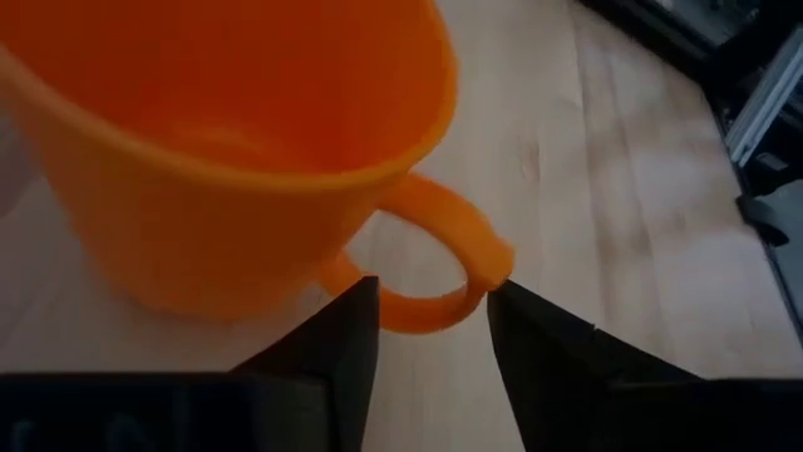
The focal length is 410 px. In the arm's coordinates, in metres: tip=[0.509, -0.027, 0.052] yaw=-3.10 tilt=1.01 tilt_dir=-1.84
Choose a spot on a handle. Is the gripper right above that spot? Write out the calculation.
Handle: at (419, 201)
Going straight down, the gripper lands at: (441, 301)
Offset right in the picture ≈ -0.021 m
Offset up in the picture ≈ 0.009 m
Picture right, in the arm's axes = (cos(yaw), sin(yaw)) = (cos(-3.10), sin(-3.10)) = (-0.999, -0.042)
Picture up, in the arm's axes = (-sin(yaw), cos(yaw)) = (0.042, -0.999)
Move = offset right × picture right + offset up × picture up = -0.021 × (-0.999, -0.042) + 0.009 × (0.042, -0.999) = (0.021, -0.008) m
Target = tip + move = (0.509, -0.027) + (0.021, -0.008) = (0.530, -0.035) m
Distance to move = √(0.021² + (-0.008)²) = 0.022 m
Lined up (within 0.02 m)? 0.022 ≥ 0.02, so no
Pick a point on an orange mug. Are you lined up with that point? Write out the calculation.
Orange mug: at (232, 121)
Going straight down, the gripper lands at: (441, 301)
Offset right in the picture ≈ -0.066 m
Offset up in the picture ≈ 0.070 m
Picture right, in the arm's axes = (cos(yaw), sin(yaw)) = (cos(-3.10), sin(-3.10)) = (-0.999, -0.042)
Picture up, in the arm's axes = (-sin(yaw), cos(yaw)) = (0.042, -0.999)
Move = offset right × picture right + offset up × picture up = -0.066 × (-0.999, -0.042) + 0.070 × (0.042, -0.999) = (0.069, -0.067) m
Target = tip + move = (0.509, -0.027) + (0.069, -0.067) = (0.578, -0.094) m
Distance to move = √(0.069² + (-0.067)²) = 0.096 m
Lined up (within 0.02 m)? 0.096 ≥ 0.02, so no
